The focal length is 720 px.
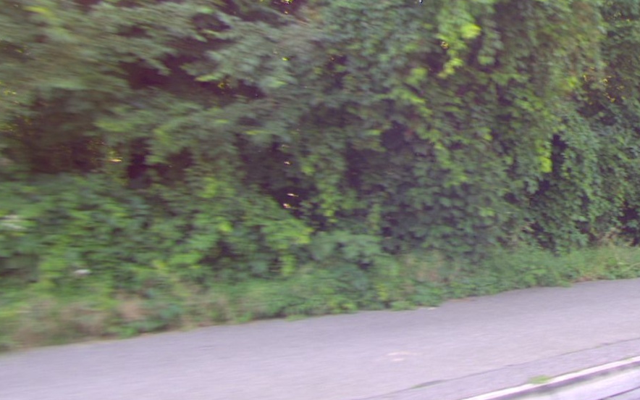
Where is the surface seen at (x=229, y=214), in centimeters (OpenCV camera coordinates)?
(-98, 15, 845)

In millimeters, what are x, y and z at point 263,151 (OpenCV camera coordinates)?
(-689, -596, 9457)

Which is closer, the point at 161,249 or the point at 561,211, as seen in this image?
the point at 161,249

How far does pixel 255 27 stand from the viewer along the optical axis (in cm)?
897

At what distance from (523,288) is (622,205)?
4.20m

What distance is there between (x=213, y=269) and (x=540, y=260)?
4525 millimetres

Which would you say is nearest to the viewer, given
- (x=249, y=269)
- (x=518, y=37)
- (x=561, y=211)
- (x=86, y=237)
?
(x=86, y=237)

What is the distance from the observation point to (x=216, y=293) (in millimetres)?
7629

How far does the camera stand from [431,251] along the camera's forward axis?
372 inches

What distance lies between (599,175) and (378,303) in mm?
5808

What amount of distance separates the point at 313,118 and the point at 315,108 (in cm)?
72

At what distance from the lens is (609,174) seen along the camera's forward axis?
12.4 m

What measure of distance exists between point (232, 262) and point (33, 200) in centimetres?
207

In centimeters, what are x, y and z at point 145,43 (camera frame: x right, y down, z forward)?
(-197, -176, 890)

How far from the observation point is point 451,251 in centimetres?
953

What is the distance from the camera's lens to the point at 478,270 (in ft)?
30.4

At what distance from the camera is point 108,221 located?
310 inches

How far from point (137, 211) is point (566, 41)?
540 centimetres

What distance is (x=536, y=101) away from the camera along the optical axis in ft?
30.9

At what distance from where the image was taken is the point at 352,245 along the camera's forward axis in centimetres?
796

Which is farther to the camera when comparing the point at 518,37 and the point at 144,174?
the point at 144,174

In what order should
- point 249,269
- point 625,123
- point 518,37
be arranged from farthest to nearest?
1. point 625,123
2. point 518,37
3. point 249,269

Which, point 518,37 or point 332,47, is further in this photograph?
point 518,37
